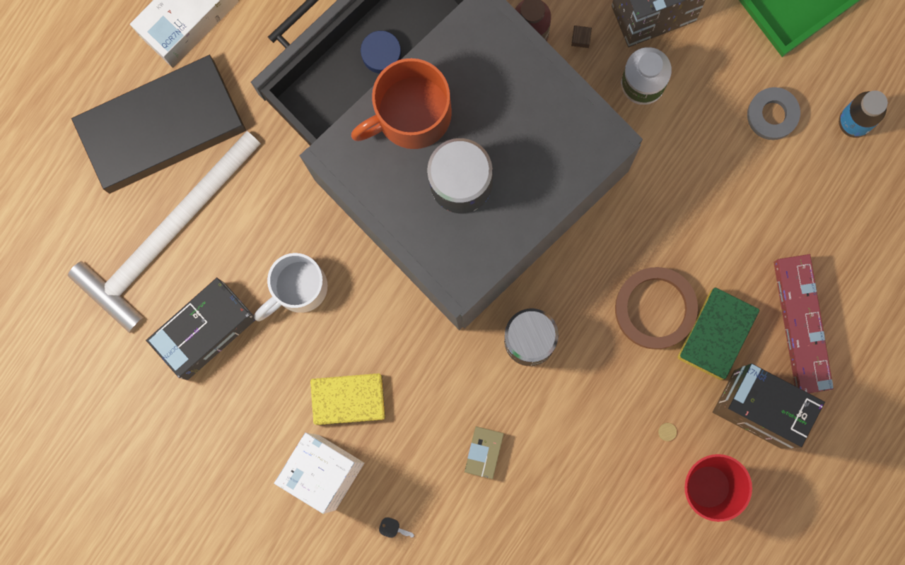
From where this photo was taken, how far away is the box @ (803,323), in metres? Use a full sentence.
=> The picture puts the box @ (803,323) at a depth of 2.55 m.
What's the depth of the bottle @ (645,75) in this frame, in metres? Use a full sentence.
=> The range from the camera to the bottle @ (645,75) is 2.50 m.
Please tell me the depth of the sponge @ (718,333) as seen from the camera. (Unit: metres) Use a full sentence.
=> Measured from the camera, the sponge @ (718,333) is 2.55 m away.
Distance of the cylinder @ (380,51) relative to the bottle @ (645,75), in metres? Use a full sentence.
=> From the bottle @ (645,75) to the cylinder @ (380,51) it is 0.33 m.
Can you tell how far pixel (421,21) is from the camera, in metres? Use a full sentence.
=> Pixel (421,21) appears at a camera distance of 2.52 m.
